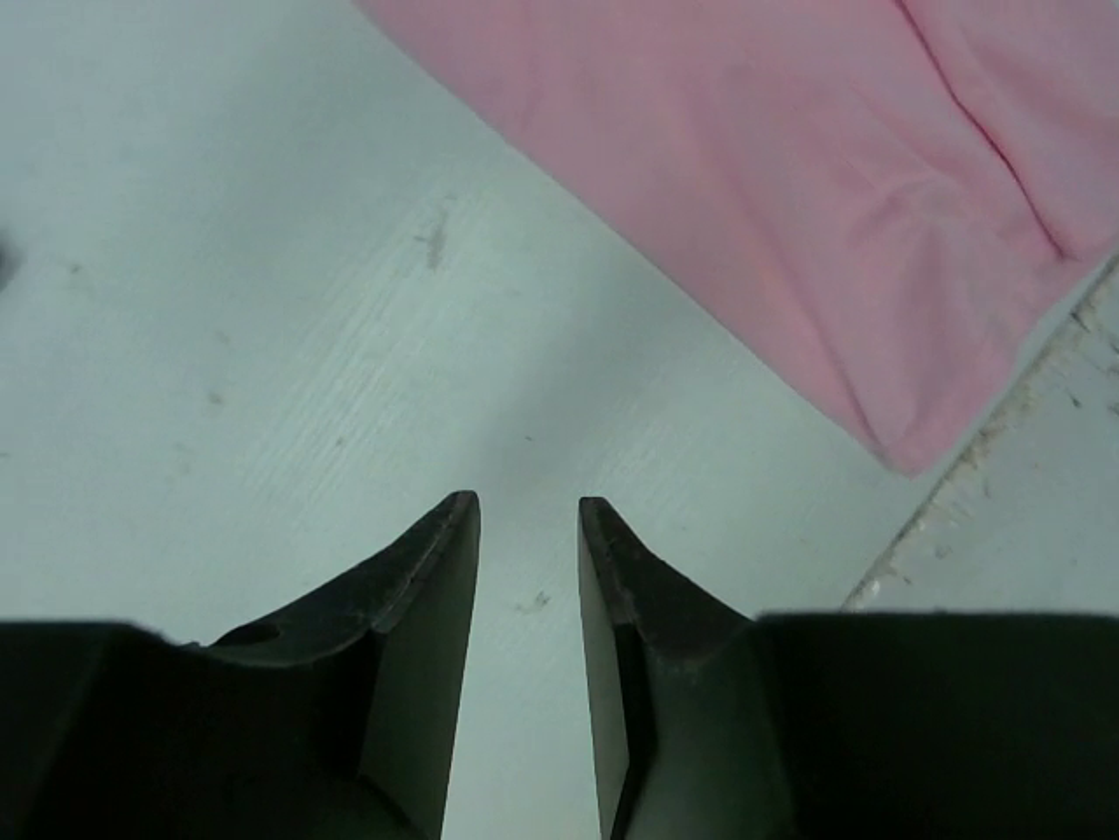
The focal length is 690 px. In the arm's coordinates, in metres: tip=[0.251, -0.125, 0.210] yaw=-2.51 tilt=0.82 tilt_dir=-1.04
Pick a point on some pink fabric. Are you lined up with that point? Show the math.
Pink fabric: at (876, 182)
Where the gripper would land, going straight down: (503, 438)
Gap right in the image ~ 0.188 m
Gap up in the image ~ 0.129 m
Image right, in the arm's axes = (cos(yaw), sin(yaw)) = (cos(-2.51), sin(-2.51)) = (-0.807, -0.590)
Image up, in the arm's axes = (-sin(yaw), cos(yaw)) = (0.590, -0.807)
Move = gap right * image right + gap up * image up = 0.188 * (-0.807, -0.590) + 0.129 * (0.590, -0.807) = (-0.076, -0.215) m
New position = tip + move = (0.251, -0.125) + (-0.076, -0.215) = (0.175, -0.340) m
Distance to move = sqrt((-0.076)**2 + (-0.215)**2) = 0.228 m
Lined up (within 0.02 m)? 0.228 >= 0.02, so no
